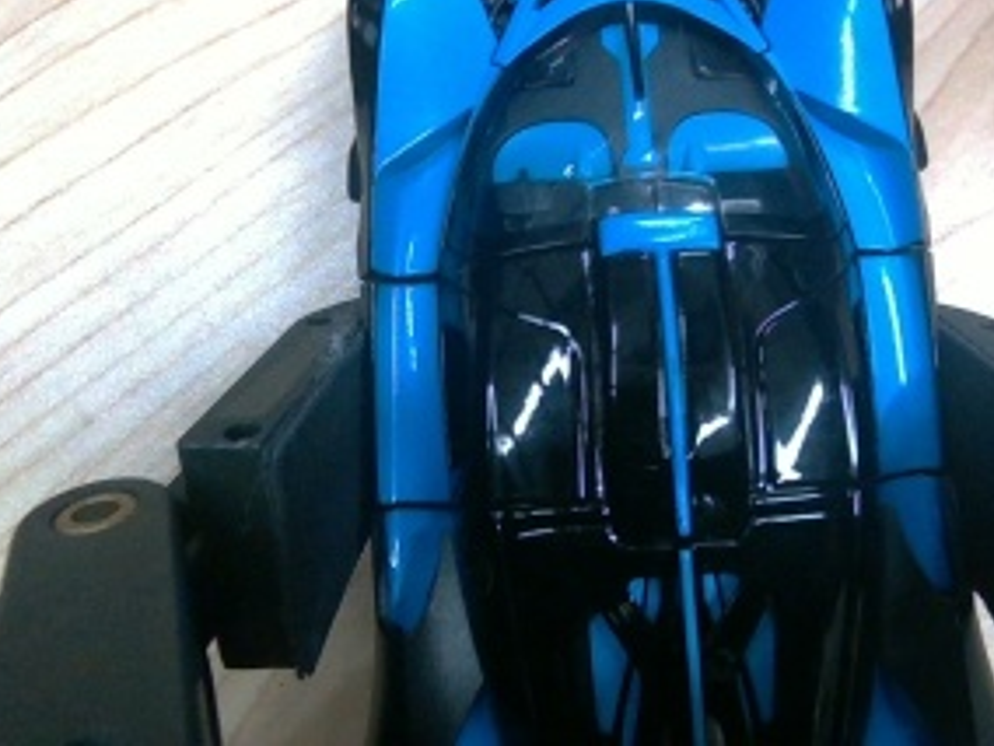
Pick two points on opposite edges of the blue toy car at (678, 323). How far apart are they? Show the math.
True span ≈ 5.6 cm
Edge pixels: (372, 344), (931, 307)
Apparent span = √((931 − 372)² + (344 − 307)²) = 560 px
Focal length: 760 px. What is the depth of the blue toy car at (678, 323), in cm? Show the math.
Distance from the camera = focal length × true span ÷ apparent span = 760 × 5.6 ÷ 560 = 7.6 cm
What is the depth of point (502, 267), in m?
0.073
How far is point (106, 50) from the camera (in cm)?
11.5
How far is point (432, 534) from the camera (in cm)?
7.3
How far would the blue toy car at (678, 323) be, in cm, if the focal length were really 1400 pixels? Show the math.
Distance from the camera = focal length × true span ÷ apparent span = 1400 × 5.6 ÷ 560 = 14.0 cm
